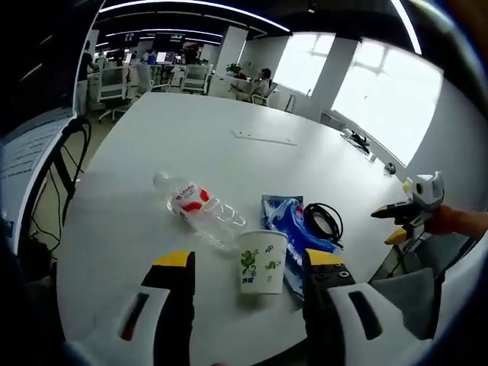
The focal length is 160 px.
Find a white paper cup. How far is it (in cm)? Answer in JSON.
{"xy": [261, 247], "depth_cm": 18.5}
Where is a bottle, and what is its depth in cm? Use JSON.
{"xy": [195, 200], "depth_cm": 21.8}
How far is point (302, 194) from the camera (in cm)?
40.2
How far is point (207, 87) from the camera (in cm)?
266.4
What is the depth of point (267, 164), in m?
0.463
